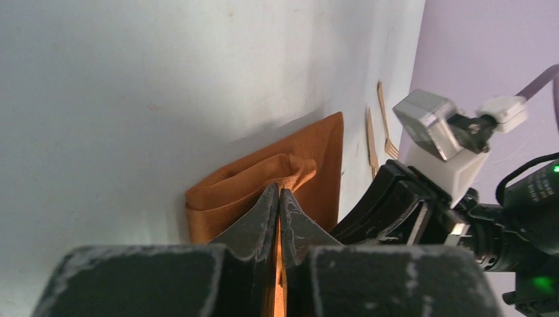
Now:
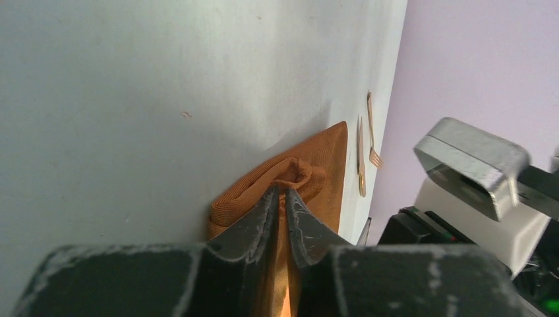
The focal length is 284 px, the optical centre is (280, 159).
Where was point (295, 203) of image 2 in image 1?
on the gripper
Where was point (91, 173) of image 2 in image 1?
[58, 158]
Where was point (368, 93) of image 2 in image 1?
[378, 83]
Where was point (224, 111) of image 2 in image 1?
[196, 104]
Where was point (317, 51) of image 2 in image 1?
[306, 43]
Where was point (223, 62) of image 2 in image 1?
[191, 58]
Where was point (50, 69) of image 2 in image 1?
[11, 70]
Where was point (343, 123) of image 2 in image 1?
[339, 113]
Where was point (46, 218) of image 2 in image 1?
[18, 194]
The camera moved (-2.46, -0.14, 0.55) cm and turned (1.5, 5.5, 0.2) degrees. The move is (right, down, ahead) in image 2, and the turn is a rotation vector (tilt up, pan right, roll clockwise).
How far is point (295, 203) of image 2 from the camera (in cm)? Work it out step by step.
Match in image 1: it moves with the camera, so can't triangulate
Estimated depth ≈ 11.5 cm
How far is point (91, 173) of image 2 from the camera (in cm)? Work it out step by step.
Match in image 1: (58, 158)
Lens distortion: small
With the camera's turn undone = (58, 158) rotated by (-1.5, -5.5, -0.2) degrees = (10, 167)
Shift in x = 10 - 91 = -81 px
Pixels from centre = 10 - 280 = -270 px
Depth = (focal length · move right - pixels from centre · move ahead) / shift = (284 · (-2.46) - (-270) · 0.55) / (-81) = (-698.64 - (-148.5)) / (-81) = -550.14 / (-81) = 6.8 cm
